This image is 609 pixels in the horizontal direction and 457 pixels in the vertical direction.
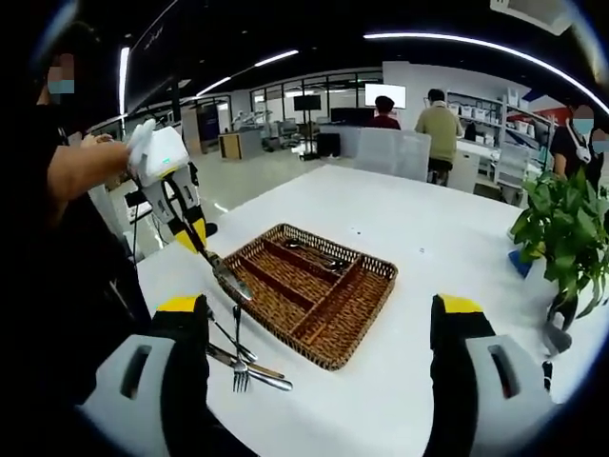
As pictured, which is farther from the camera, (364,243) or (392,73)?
(392,73)

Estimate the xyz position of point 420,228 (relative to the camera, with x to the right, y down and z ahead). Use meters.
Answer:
(0.344, 0.055, 0.598)

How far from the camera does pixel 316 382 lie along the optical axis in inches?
9.31

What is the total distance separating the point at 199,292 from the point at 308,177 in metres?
0.807

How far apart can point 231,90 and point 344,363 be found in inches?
292.16

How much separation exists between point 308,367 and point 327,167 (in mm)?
1114

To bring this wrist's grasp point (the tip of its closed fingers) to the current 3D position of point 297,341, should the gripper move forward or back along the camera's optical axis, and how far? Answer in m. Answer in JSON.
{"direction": "forward", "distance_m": 0.141}

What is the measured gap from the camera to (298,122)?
575.2 cm

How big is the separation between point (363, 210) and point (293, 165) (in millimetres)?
3650

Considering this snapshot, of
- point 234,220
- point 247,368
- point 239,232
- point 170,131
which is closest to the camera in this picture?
point 170,131

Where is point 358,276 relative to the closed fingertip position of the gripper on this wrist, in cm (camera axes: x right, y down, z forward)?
(8.7, 9.4, 31.0)

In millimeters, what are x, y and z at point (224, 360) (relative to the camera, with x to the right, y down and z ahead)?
(-166, 271, 261)

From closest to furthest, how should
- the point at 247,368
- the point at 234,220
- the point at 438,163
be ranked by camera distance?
the point at 247,368 < the point at 234,220 < the point at 438,163

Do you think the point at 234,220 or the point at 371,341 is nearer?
the point at 371,341

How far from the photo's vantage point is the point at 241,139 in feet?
15.152

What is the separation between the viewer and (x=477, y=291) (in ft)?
1.111

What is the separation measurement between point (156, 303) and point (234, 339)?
0.257 m

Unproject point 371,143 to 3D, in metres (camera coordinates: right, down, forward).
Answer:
(0.335, -0.407, 1.122)

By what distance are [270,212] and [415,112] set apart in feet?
15.967

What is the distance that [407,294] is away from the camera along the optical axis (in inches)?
14.99

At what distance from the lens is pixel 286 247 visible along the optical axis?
1.790 ft

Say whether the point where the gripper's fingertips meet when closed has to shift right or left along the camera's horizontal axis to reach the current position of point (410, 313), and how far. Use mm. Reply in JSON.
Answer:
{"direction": "right", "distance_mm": 182}

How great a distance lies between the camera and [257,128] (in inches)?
197.99

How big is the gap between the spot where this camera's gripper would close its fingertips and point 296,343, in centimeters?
21.9

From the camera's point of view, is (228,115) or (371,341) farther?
(228,115)

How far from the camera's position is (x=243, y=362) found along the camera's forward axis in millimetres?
264

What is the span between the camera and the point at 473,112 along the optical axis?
3.021m
